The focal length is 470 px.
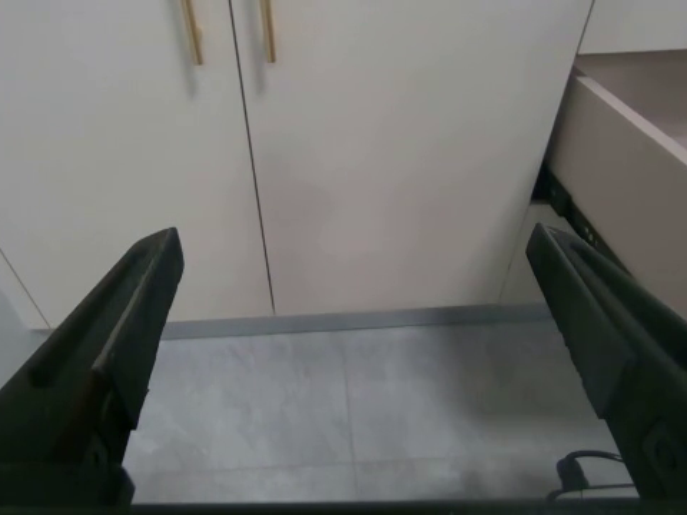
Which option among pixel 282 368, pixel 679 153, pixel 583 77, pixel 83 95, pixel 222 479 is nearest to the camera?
pixel 679 153

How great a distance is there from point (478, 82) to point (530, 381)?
1.817 feet

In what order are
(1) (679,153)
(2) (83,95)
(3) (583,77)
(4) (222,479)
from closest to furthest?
(1) (679,153), (2) (83,95), (3) (583,77), (4) (222,479)

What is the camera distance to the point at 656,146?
0.489 m

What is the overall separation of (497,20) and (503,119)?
0.128 metres

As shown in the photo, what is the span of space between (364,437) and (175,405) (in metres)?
0.340

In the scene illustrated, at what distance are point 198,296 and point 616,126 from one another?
0.648m

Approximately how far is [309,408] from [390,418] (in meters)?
0.141

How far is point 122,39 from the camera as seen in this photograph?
51.2cm

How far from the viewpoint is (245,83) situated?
0.561 m

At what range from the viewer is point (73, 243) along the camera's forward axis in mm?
685

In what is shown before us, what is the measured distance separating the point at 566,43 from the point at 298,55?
32.2 cm

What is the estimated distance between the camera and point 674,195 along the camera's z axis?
47.2cm

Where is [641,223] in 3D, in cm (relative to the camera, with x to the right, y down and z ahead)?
(32.5, -3.7, 52.3)

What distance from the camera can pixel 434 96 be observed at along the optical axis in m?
0.599

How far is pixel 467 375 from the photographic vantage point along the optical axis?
0.881 m

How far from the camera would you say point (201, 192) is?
0.654 m

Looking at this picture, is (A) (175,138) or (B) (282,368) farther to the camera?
(B) (282,368)

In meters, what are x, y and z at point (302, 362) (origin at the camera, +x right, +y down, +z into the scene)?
(-0.080, 0.203, 0.901)

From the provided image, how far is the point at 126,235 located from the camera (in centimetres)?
68.6

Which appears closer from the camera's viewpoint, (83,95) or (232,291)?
(83,95)

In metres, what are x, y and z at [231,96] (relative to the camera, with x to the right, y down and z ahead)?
(-0.138, -0.197, 0.569)

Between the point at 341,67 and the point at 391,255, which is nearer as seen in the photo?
the point at 341,67
